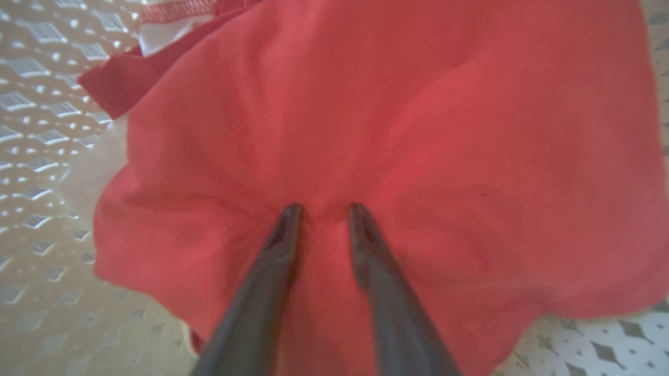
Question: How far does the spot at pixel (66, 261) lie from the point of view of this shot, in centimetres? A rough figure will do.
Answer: 12 centimetres

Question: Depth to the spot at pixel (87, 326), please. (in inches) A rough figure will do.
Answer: 5 inches

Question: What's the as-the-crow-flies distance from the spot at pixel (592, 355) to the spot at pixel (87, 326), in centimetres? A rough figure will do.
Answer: 22 centimetres

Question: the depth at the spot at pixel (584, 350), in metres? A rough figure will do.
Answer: 0.09 metres

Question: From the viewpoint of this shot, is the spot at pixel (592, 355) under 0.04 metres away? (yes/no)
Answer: no

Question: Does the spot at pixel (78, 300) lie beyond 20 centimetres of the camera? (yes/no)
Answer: no

